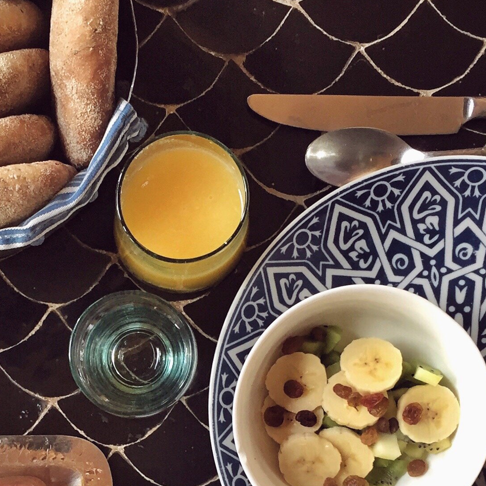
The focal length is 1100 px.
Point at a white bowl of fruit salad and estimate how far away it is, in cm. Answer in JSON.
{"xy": [363, 414], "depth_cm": 60.6}
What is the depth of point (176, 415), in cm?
67.0
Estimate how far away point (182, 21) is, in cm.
66.5
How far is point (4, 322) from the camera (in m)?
0.675
